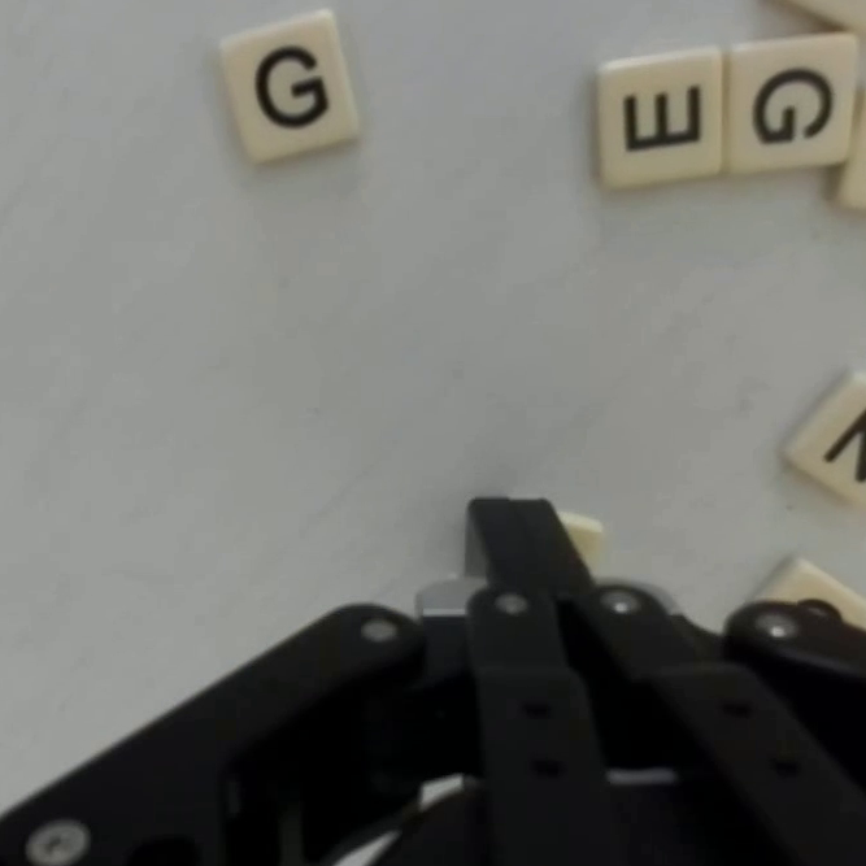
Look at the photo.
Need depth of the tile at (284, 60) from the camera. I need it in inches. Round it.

6 in.

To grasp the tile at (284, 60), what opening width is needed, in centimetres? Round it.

2 cm.

